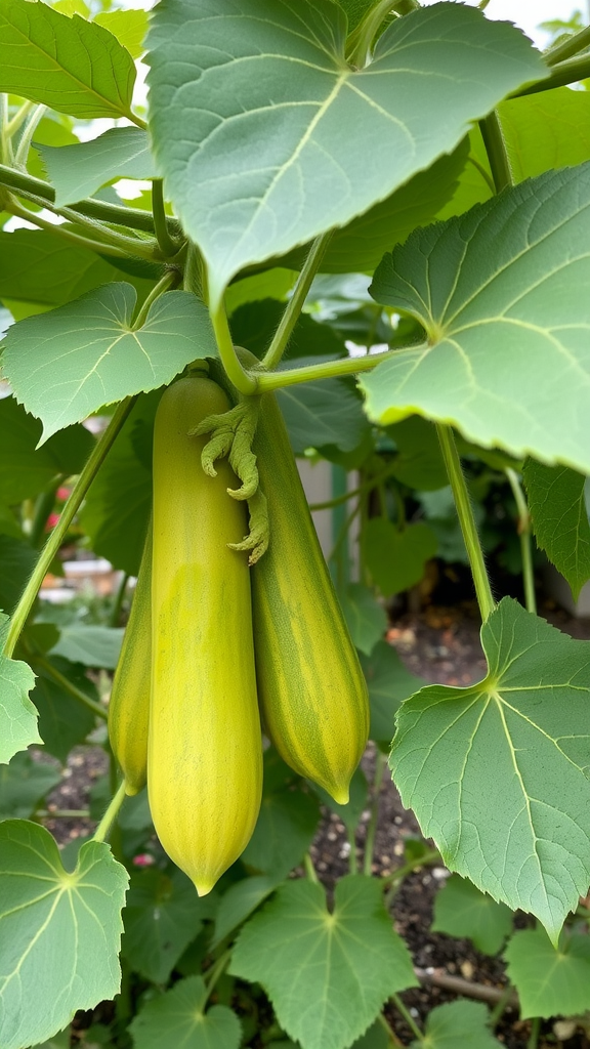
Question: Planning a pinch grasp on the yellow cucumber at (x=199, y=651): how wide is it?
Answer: The yellow cucumber at (x=199, y=651) is roughly 0.050 meters across.

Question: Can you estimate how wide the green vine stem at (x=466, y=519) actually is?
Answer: A gripper closing on the green vine stem at (x=466, y=519) needs an opening of about 0.008 meters.

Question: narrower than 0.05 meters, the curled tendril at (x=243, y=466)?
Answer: yep

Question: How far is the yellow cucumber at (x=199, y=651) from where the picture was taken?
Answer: The yellow cucumber at (x=199, y=651) appears at a camera distance of 0.522 meters.

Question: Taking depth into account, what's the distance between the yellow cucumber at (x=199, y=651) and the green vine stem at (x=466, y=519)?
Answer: From the yellow cucumber at (x=199, y=651) to the green vine stem at (x=466, y=519) it is 0.150 meters.

